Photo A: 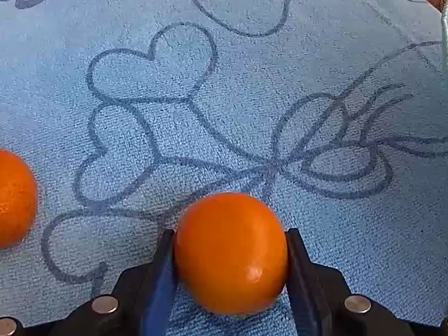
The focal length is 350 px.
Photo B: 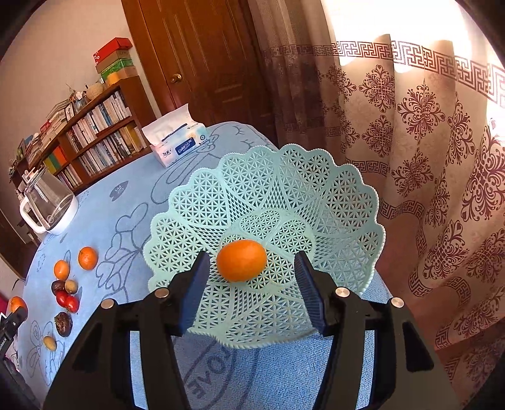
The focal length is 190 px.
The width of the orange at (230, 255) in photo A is 3.6 centimeters.
